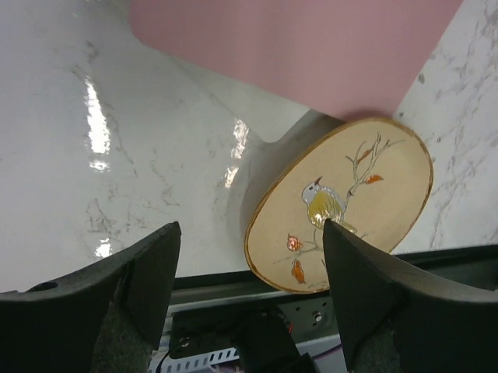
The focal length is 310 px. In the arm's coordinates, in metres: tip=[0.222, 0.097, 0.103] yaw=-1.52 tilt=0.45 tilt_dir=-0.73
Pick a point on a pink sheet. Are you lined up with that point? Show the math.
Pink sheet: pixel (346, 58)
Spot straight below the gripper: (207, 144)
Offset right in the image ≈ 0.104 m
Offset up in the image ≈ 0.057 m
Image right, in the arm's axes = (cos(yaw), sin(yaw)) = (cos(-1.52), sin(-1.52)) = (0.051, -0.999)
Image up, in the arm's axes = (-sin(yaw), cos(yaw)) = (0.999, 0.051)
Move = offset right × image right + offset up × image up = 0.104 × (0.051, -0.999) + 0.057 × (0.999, 0.051) = (0.062, -0.101) m
New position = tip + move = (0.222, 0.097) + (0.062, -0.101) = (0.284, -0.004) m
Length of the move = √(0.062² + (-0.101)²) = 0.119 m
Lined up (within 0.02 m)? 0.119 ≥ 0.02, so no
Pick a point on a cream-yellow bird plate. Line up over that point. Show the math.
Cream-yellow bird plate: pixel (363, 179)
Spot straight below the gripper: (207, 144)
Offset right in the image ≈ 0.146 m
Offset up in the image ≈ -0.056 m
Image right, in the arm's axes = (cos(yaw), sin(yaw)) = (cos(-1.52), sin(-1.52)) = (0.051, -0.999)
Image up, in the arm's axes = (-sin(yaw), cos(yaw)) = (0.999, 0.051)
Move = offset right × image right + offset up × image up = 0.146 × (0.051, -0.999) + (-0.056) × (0.999, 0.051) = (-0.048, -0.149) m
New position = tip + move = (0.222, 0.097) + (-0.048, -0.149) = (0.174, -0.052) m
Length of the move = √((-0.048)² + (-0.149)²) = 0.157 m
Already lined up (within 0.02 m)? 0.157 ≥ 0.02, so no
